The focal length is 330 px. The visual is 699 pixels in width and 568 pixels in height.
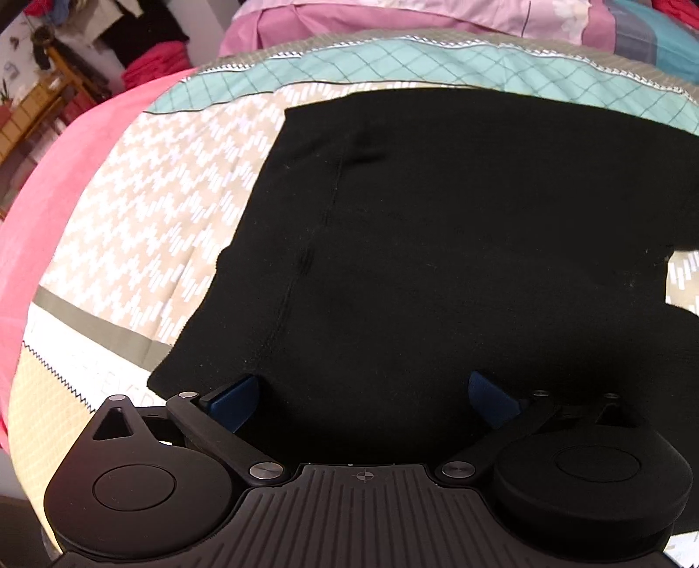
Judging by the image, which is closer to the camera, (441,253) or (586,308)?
(586,308)

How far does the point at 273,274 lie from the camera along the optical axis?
18.9 cm

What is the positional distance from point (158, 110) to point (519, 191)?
0.449m

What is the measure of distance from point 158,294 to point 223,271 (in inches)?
2.59

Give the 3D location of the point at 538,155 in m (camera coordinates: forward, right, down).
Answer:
(0.185, 0.120, -0.097)

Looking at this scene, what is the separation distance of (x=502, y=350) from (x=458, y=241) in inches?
2.55

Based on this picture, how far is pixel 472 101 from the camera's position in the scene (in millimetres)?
214

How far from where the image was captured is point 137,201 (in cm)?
27.2

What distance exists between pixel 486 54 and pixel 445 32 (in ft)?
0.260

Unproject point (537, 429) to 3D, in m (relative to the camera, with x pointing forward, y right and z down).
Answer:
(0.076, 0.048, 0.037)

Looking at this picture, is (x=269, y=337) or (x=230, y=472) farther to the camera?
(x=269, y=337)

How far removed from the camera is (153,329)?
199 mm

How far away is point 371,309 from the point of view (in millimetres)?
163

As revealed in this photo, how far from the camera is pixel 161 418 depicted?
8.2cm

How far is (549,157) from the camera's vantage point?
0.182 metres

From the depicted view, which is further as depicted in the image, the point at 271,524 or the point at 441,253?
the point at 441,253

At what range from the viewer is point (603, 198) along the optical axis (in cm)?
16.2

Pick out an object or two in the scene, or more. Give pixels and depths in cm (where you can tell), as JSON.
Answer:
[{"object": "patterned bedspread", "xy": [166, 209], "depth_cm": 26.2}, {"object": "pink cover", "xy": [65, 174]}]
